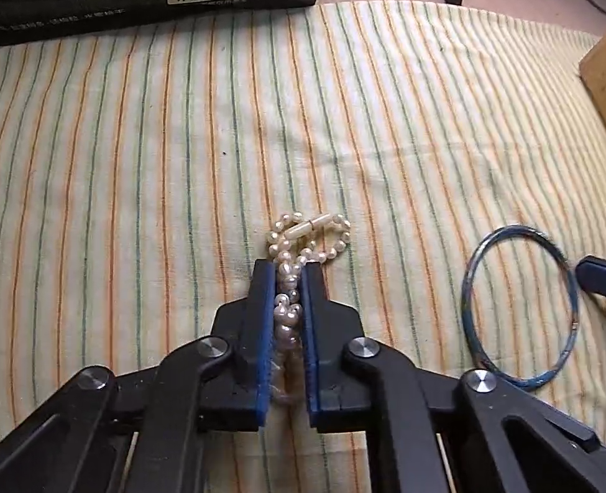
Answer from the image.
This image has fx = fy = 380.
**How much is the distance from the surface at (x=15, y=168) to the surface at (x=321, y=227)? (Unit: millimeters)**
119 millimeters

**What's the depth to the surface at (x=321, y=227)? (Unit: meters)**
0.13 meters

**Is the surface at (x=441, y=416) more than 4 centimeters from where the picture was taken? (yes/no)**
Yes

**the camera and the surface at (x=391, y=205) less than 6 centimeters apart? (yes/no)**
No

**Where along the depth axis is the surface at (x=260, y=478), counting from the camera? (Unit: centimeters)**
11 centimeters

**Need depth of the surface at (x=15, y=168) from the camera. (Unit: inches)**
5 inches

